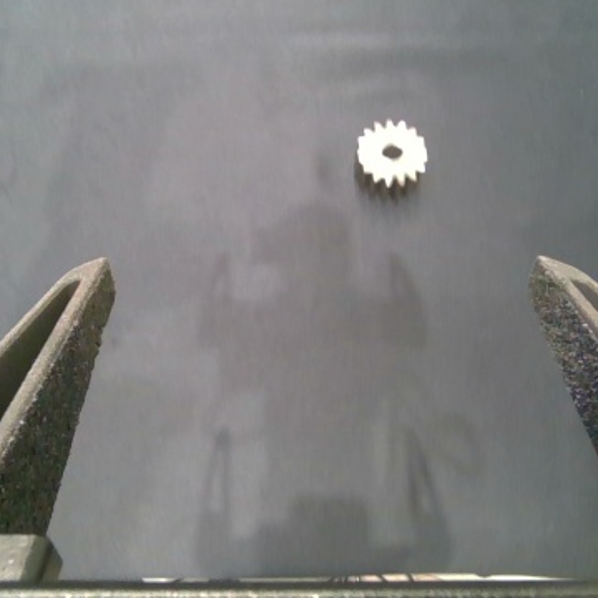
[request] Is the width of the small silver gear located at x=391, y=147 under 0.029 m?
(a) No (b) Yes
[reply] a
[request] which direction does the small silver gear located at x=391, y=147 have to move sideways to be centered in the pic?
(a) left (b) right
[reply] a
